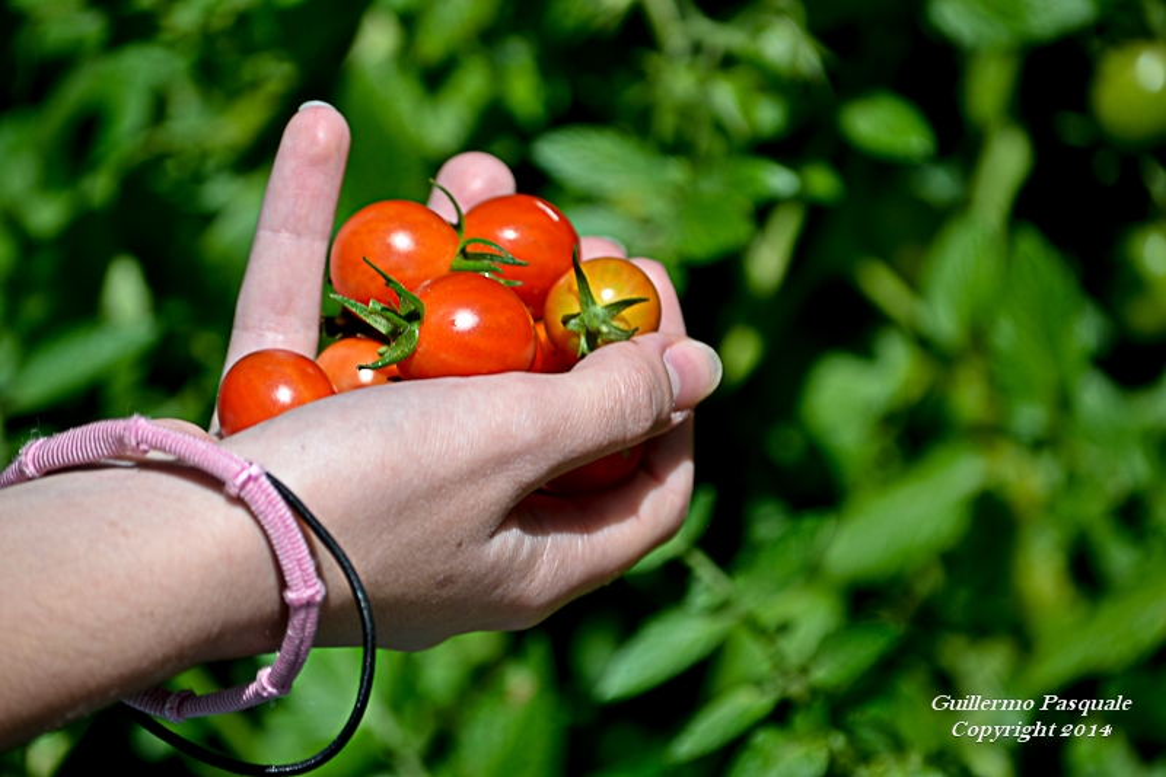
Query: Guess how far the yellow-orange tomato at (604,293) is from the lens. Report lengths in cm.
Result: approx. 32.7 centimeters
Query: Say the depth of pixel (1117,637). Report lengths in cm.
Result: approx. 37.5 centimeters
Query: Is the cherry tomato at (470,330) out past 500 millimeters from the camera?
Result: nope
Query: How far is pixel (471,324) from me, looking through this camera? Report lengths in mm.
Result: approx. 307 millimeters
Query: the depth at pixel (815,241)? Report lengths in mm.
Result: approx. 442 millimeters
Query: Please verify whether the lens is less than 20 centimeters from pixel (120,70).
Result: nope
